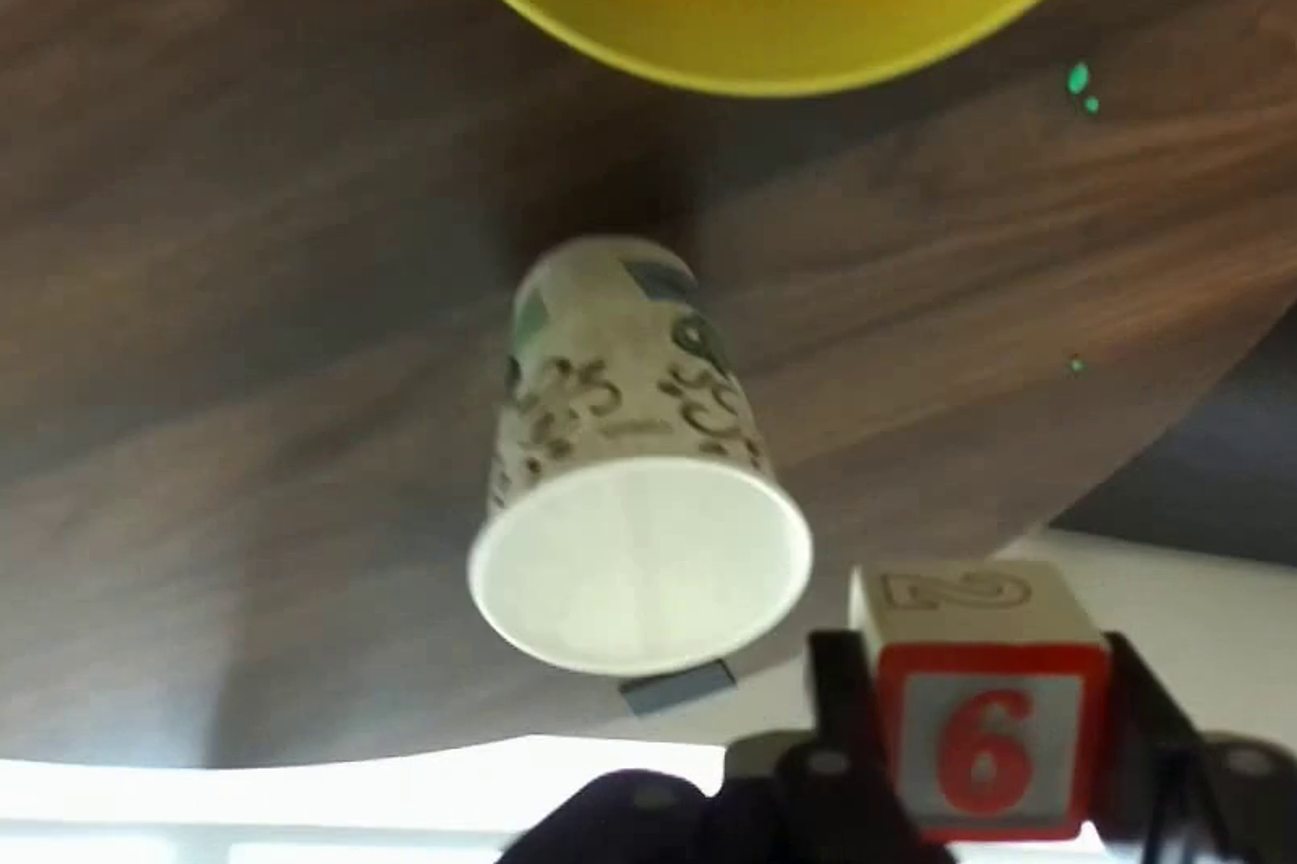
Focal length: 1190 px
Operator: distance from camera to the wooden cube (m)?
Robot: 0.147
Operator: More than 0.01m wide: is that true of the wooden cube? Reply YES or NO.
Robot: YES
